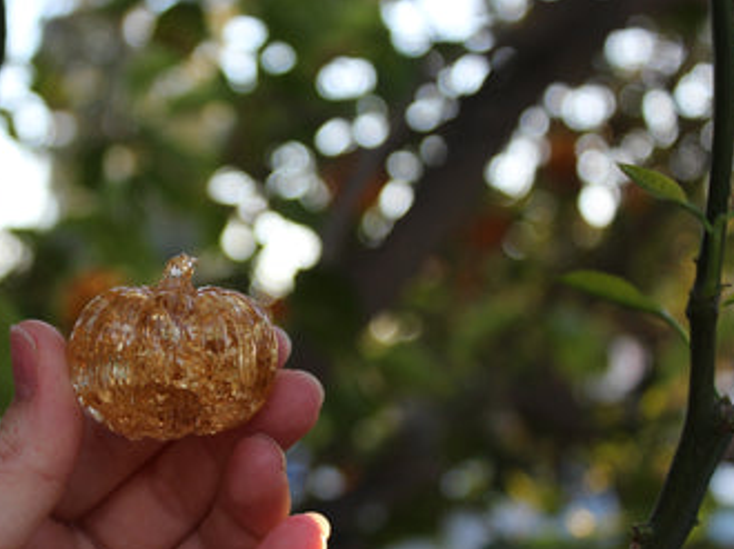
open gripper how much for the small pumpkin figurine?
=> roughly 4.4 cm
